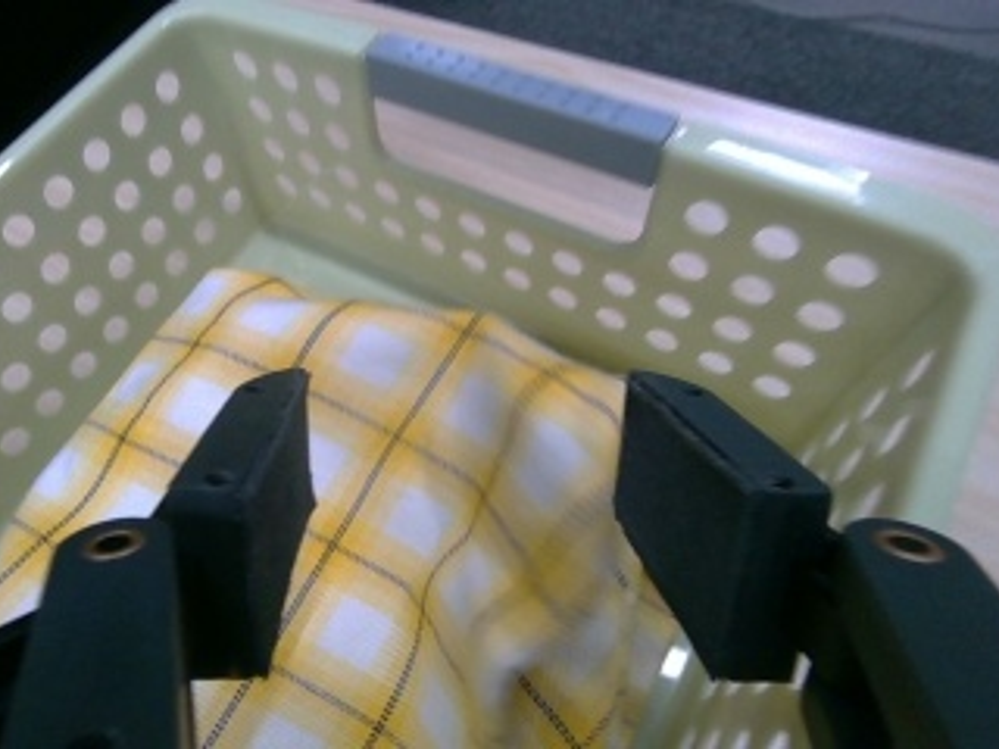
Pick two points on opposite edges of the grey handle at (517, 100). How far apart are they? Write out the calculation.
Real size ≈ 1.5 cm
Opposite edges: (507, 137), (526, 72)
Apparent size = √((526 − 507)² + (137 − 72)²) = 68 px
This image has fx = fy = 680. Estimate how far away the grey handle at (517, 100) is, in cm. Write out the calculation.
Distance = focal length × real size / apparent size = 680 × 1.5 / 68 = 15.0 cm
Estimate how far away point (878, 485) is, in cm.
11.4
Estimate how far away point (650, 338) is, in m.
0.188
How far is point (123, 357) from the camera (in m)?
0.226
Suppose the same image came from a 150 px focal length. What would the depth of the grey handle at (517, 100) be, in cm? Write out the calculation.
Distance = focal length × real size / apparent size = 150 × 1.5 / 68 = 3.3 cm
